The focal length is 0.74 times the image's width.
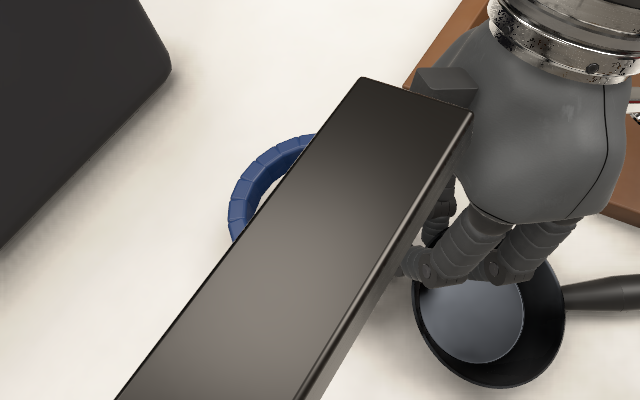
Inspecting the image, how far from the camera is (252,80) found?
48.7 centimetres

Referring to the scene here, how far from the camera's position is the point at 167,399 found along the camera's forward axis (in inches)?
4.14

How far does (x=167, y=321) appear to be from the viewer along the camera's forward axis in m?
0.36

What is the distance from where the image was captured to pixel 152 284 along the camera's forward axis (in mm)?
381

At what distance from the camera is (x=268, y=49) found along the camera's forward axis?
0.51 metres

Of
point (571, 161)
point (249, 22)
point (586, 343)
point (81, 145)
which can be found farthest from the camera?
point (249, 22)

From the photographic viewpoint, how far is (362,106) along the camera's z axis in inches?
5.54

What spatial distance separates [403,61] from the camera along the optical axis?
0.46 metres

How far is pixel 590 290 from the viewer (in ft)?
0.98

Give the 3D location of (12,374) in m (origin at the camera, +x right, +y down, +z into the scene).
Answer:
(-0.232, 0.132, 0.361)

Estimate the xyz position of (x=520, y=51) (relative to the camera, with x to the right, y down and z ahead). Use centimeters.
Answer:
(6.9, -5.1, 16.4)

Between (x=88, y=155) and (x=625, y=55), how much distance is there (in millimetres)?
433

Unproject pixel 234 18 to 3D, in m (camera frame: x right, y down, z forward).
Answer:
(-0.098, -0.208, 0.548)

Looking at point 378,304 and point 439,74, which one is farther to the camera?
point 378,304

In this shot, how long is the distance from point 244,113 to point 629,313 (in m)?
0.35

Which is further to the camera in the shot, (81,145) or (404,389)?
(81,145)

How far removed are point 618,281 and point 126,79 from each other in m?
0.43

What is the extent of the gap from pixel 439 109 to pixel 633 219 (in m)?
0.27

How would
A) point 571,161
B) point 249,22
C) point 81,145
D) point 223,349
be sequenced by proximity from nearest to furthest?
point 223,349 → point 571,161 → point 81,145 → point 249,22

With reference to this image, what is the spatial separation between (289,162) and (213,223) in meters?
0.09

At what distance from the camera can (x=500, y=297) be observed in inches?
12.41

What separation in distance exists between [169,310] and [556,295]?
0.893ft

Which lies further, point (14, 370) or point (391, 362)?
point (14, 370)
